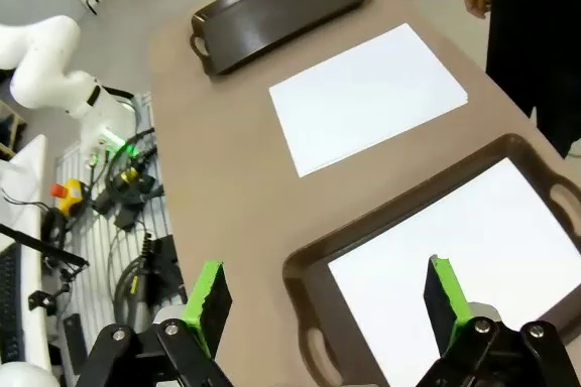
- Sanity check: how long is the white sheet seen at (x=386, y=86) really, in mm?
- 301 mm
